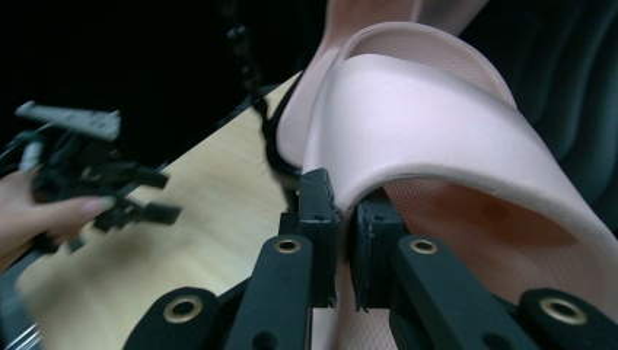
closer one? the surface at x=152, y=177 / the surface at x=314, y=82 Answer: surface at x=314, y=82
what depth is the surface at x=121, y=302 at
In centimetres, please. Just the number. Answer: 33.1
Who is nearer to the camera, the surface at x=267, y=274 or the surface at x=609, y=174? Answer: surface at x=267, y=274
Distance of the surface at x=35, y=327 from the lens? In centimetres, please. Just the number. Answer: 33.3
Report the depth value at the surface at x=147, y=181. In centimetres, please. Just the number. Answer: 39.7
